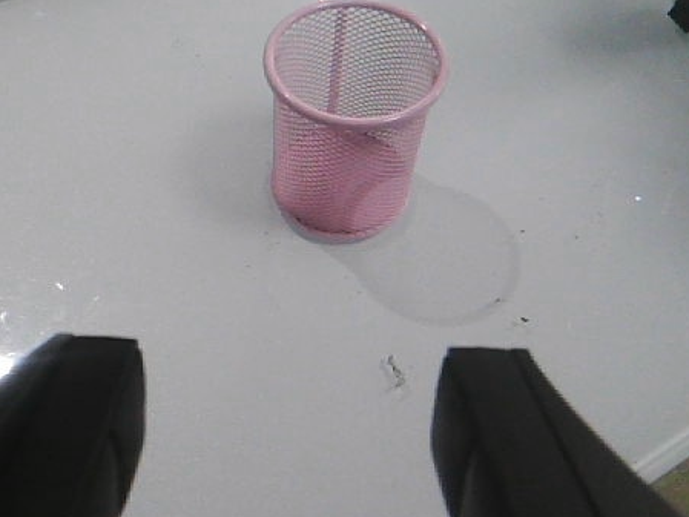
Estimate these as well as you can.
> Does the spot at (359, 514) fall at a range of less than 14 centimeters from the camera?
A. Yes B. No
B.
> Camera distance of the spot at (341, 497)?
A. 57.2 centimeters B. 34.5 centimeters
B.
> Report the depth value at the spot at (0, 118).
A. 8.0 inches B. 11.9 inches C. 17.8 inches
C.
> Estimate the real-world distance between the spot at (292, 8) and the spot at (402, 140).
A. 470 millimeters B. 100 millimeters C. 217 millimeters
C.
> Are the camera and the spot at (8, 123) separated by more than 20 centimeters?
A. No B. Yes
B.
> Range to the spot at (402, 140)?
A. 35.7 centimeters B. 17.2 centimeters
A.
